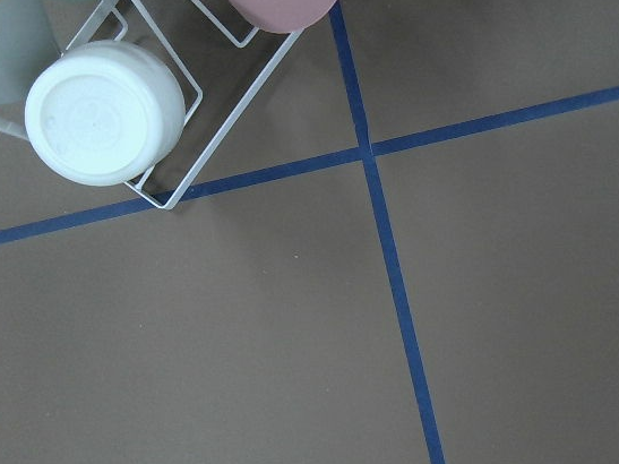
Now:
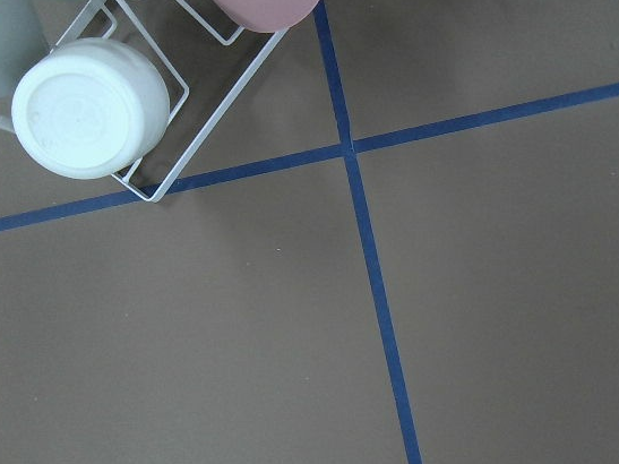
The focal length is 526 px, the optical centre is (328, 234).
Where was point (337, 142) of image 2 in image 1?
[355, 145]
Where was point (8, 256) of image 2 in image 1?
[18, 266]
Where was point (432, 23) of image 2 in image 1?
[452, 21]
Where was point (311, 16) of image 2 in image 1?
[328, 16]
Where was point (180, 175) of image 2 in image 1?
[194, 182]
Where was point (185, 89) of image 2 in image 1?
[198, 93]
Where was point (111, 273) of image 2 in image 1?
[124, 283]
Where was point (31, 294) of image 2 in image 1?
[41, 306]
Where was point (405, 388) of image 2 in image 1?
[429, 399]
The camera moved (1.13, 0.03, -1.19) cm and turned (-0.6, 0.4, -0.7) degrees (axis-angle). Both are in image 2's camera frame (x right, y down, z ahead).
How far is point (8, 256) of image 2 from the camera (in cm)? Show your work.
Same point in image 1: (18, 266)
Lens distortion: small
Corrected for the turn = (18, 266) rotated by (0.6, -0.4, 0.7) degrees = (13, 257)
Disparity in x = 13 − 8 = 5 px, too small to triangulate
Estimated depth ≈ 40.8 cm
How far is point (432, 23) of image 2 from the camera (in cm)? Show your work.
Same point in image 1: (452, 21)
Lens distortion: small
Corrected for the turn = (452, 21) rotated by (0.6, -0.4, 0.7) degrees = (451, 16)
Disparity in x = 451 − 432 = 19 px
Pixels from centre = 451 − 328 = 123 px
Depth = (focal length × move right − pixels from centre × move ahead) ÷ disparity = (526 × 1.13 − 123 × (-1.19)) ÷ 19 = (594.38 − (-146.37)) ÷ 19 = 740.75 ÷ 19 = 39.0 cm
